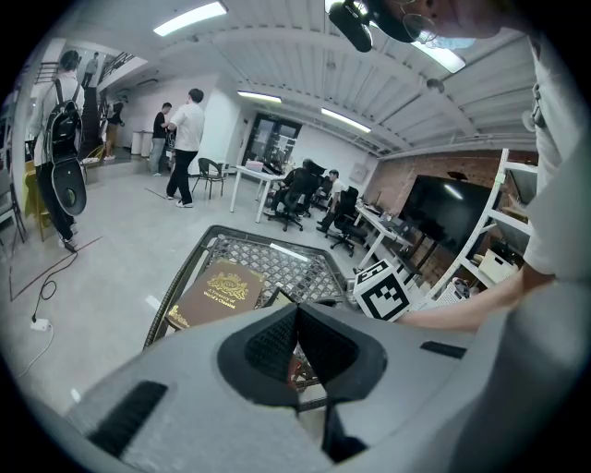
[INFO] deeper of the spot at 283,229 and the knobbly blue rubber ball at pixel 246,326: not in this picture
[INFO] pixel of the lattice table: 276,260
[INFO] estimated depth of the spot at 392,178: 306 cm
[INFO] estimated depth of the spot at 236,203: 254 cm
